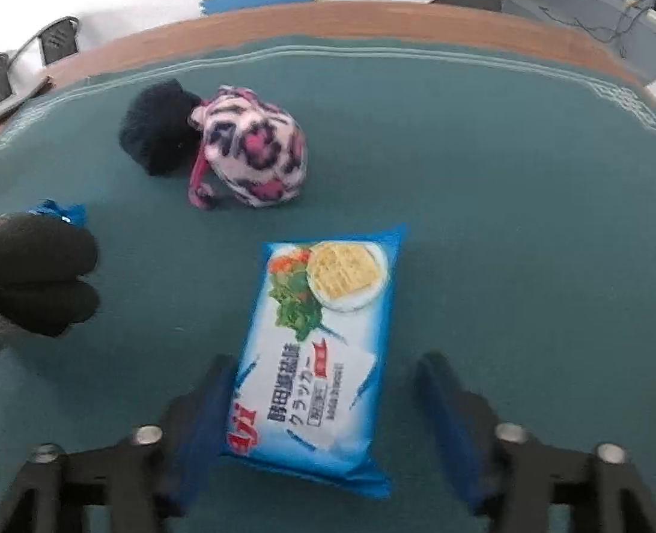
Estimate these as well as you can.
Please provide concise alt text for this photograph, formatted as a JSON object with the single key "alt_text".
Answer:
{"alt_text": "A packaged snack lies on a green surface between two dark gripper fingers, with a small patterned plush item behind it."}
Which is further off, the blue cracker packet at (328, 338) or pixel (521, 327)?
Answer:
Pixel (521, 327)
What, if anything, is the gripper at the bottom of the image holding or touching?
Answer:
The gripper does not appear to be holding anything; its fingers are open on either side of the packet.
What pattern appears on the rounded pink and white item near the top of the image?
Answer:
Dark and pink animal-print spots
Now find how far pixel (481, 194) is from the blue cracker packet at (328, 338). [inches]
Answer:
4.6 inches
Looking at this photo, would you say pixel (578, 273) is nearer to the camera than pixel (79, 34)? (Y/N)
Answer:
Y
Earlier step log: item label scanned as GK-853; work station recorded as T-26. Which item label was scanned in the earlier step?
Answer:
GK-853
